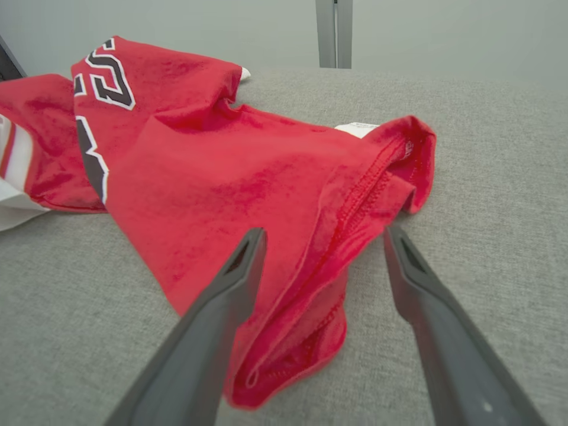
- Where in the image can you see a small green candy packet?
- I don't see any small green candy packet in this image.
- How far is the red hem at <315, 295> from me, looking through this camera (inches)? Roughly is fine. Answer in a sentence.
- It's about 4 inches away.
